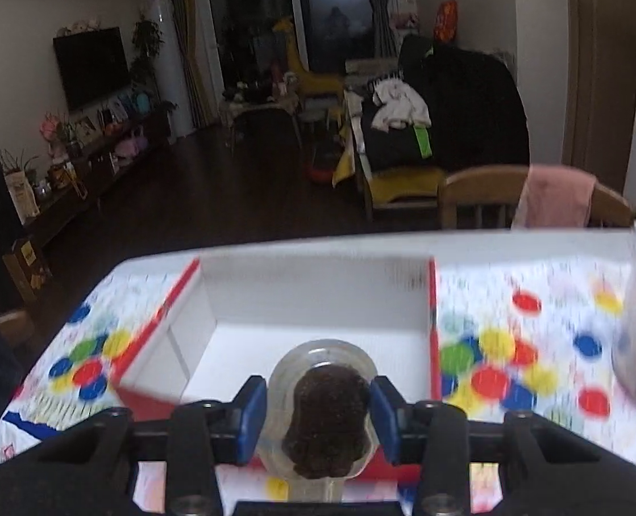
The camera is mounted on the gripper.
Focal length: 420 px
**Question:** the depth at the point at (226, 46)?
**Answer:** 4.45 meters

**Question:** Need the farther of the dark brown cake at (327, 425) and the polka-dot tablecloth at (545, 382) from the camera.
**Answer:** the polka-dot tablecloth

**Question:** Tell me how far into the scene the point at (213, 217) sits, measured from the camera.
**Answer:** 2.56 meters

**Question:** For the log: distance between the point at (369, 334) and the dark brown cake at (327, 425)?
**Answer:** 0.37 meters

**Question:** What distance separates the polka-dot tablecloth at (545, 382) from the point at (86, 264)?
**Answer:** 2.51 meters

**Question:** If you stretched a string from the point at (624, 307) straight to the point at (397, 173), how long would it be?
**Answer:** 1.73 meters

